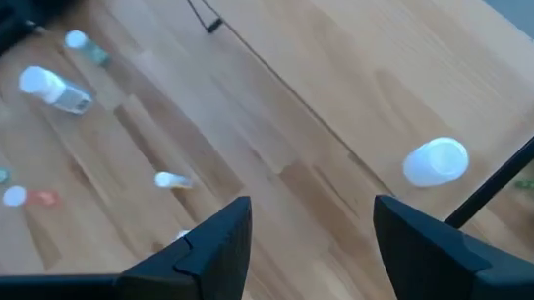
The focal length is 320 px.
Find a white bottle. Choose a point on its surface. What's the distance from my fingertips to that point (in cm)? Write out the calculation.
Where the fingertips would meet: at (319, 208), depth: about 10.9 cm
White bottle: at (41, 84), depth: about 42.3 cm
Ahead = object depth - fingertip depth = 42.3 - 10.9 = 31.4 cm
Right of the fingertips: about -34.2 cm
Down from the fingertips: about -11.2 cm
Total distance = sqrt(ahead^2 + right^2 + down^2) = sqrt(31.4^2 + (-34.2)^2 + (-11.2)^2) = 47.8 cm
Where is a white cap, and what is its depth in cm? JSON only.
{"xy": [16, 194], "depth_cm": 42.0}
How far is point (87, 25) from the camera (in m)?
0.53
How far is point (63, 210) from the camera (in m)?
0.47
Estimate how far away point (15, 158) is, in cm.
49.5
